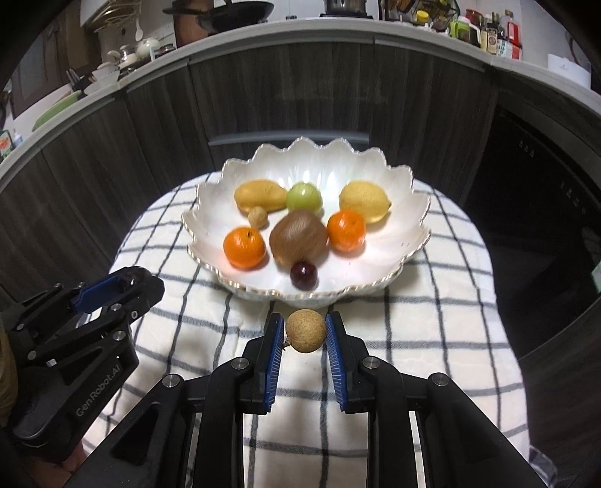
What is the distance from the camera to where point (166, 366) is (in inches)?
7.61

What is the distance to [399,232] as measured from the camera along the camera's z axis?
0.26m

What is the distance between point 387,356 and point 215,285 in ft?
0.67

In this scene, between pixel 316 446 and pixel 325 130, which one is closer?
pixel 316 446

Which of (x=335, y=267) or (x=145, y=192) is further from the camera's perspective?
(x=145, y=192)

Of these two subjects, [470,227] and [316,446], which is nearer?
[316,446]

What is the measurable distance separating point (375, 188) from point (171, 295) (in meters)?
0.28

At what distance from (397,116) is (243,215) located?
595 mm

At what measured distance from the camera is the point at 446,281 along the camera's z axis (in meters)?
0.24

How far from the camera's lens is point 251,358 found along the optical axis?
0.264 ft

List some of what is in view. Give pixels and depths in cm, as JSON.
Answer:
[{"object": "fuzzy brown kiwi-shaped fruit", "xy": [298, 237], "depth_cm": 23.1}, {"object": "smooth green apple", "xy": [304, 197], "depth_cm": 28.4}, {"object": "shiny dark red cherry-like fruit", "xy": [304, 274], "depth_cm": 22.7}, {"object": "pebbled yellow lemon", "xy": [364, 203], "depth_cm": 25.8}, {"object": "small tan ball", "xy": [257, 216], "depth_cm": 28.9}, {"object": "yellow oblong mango-like fruit", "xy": [259, 196], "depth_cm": 30.1}]

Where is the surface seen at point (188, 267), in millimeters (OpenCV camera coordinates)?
(-154, 12, 280)

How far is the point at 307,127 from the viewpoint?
0.68 meters

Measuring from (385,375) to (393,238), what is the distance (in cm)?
22.0

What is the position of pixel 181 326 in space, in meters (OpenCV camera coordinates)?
(-0.137, 0.077, 0.225)

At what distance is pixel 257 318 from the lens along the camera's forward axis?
22.9cm

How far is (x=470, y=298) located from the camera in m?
0.22

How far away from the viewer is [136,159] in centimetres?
78.7
